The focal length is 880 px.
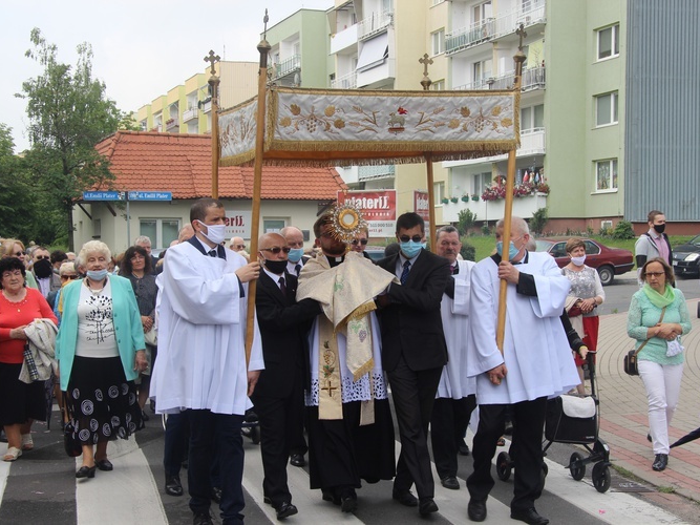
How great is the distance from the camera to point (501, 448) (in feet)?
28.4

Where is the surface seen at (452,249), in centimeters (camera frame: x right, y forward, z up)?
(92, 794, 12)

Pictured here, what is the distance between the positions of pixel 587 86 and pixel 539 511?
109ft

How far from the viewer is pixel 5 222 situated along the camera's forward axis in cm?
3185

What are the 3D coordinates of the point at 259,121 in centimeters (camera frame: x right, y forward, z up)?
(-66, 646, 103)

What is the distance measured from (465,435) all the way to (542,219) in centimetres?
2994

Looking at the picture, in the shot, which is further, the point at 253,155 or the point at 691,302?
the point at 691,302

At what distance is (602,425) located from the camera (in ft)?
30.9

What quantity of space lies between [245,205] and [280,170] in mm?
1624

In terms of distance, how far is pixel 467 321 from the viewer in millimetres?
7418

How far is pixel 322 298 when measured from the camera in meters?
6.28

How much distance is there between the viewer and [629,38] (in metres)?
35.2

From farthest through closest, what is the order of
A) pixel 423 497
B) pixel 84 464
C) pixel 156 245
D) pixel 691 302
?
pixel 156 245 > pixel 691 302 > pixel 84 464 > pixel 423 497

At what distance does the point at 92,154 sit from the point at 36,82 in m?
3.25

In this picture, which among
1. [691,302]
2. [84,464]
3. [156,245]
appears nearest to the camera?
[84,464]

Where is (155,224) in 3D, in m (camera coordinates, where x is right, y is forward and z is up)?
(-5.61, 25.58, 1.11)

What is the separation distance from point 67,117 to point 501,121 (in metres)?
21.3

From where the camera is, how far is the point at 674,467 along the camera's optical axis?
7.75m

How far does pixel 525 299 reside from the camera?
6.46m

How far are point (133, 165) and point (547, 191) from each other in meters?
18.3

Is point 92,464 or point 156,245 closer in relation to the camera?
point 92,464

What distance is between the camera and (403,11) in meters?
46.9

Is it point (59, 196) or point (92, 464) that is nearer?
point (92, 464)
